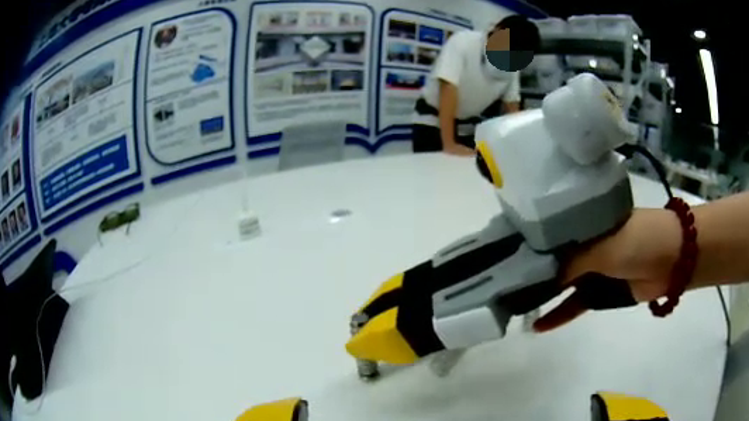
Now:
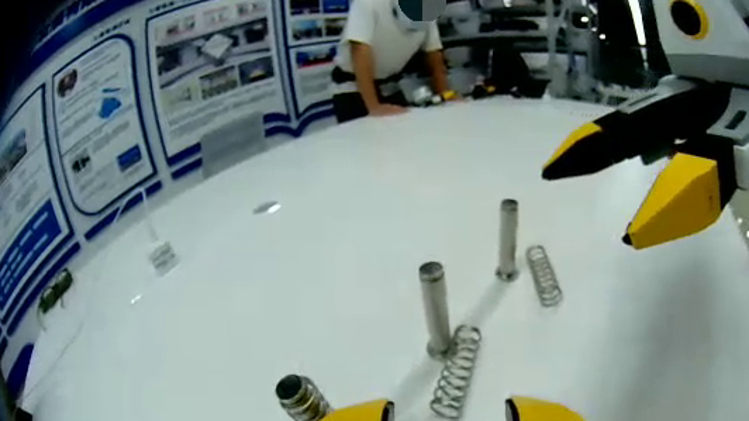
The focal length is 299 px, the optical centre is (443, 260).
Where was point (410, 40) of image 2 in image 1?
[492, 88]
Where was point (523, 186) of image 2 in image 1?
hidden
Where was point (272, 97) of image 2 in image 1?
[357, 109]
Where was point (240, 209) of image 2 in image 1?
[317, 208]
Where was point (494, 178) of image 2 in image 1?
hidden
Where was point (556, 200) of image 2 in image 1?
hidden
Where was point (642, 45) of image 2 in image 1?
[714, 124]
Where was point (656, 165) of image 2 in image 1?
hidden
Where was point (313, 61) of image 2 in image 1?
[401, 84]
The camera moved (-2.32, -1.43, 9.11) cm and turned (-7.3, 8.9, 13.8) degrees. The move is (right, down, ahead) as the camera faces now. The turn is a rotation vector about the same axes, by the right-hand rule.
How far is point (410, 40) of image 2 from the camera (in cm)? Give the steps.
In image 1: (492, 88)
Lens distortion: too large to triangulate
Depth by eye ~ 109.7 cm
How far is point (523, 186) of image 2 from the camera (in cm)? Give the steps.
In image 1: hidden, so can't triangulate
Depth by eye ~ 35.1 cm
